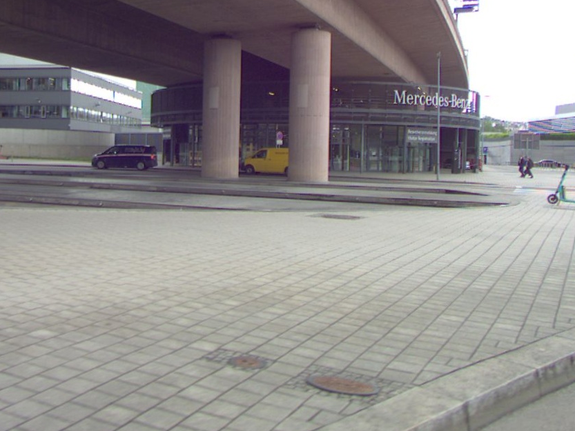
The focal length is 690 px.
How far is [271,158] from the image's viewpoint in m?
49.3

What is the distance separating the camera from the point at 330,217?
13206 mm

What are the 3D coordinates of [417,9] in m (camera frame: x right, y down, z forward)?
(8.08, -12.62, 45.00)

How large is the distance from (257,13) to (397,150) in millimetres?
32345

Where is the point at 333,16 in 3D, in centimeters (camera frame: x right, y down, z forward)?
(227, -964, 3487)

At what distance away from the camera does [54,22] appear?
36.5 meters

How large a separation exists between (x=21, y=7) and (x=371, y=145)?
35145 millimetres

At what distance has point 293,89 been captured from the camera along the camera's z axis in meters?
34.6

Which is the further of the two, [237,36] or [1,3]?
[237,36]

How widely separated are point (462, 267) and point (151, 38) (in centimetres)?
4272

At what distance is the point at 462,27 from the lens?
190ft

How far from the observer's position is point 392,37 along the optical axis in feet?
170

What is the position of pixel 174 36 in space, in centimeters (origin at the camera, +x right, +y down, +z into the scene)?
(-846, -1315, 5122)

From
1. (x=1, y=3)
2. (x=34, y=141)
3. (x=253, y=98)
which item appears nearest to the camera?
(x=1, y=3)

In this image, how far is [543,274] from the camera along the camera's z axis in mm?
8303

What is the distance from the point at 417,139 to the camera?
71.1 m

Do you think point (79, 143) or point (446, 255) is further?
point (79, 143)

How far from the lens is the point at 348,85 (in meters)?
66.1

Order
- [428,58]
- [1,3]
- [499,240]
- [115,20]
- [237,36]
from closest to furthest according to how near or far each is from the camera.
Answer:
[499,240]
[1,3]
[237,36]
[115,20]
[428,58]

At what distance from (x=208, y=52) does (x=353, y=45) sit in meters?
11.0

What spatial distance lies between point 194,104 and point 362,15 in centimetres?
2220

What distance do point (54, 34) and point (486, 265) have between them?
111 ft

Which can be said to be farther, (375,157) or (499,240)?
(375,157)
